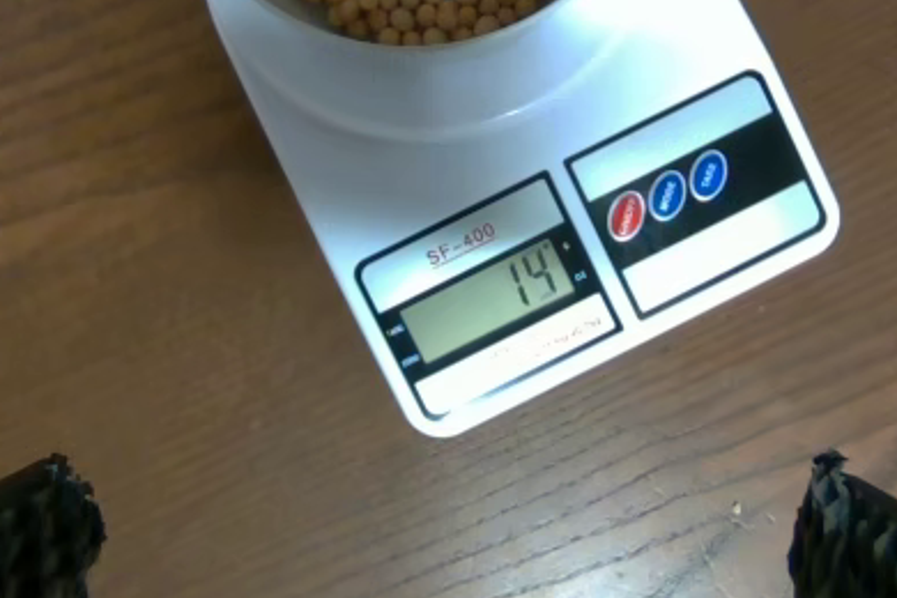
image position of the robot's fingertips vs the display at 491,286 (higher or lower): Lower.
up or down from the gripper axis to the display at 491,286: Down.
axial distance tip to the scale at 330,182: 14.7 centimetres.
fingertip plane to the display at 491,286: 13.3 centimetres.
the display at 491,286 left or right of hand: Right.
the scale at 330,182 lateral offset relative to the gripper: Left by 3.7 centimetres.
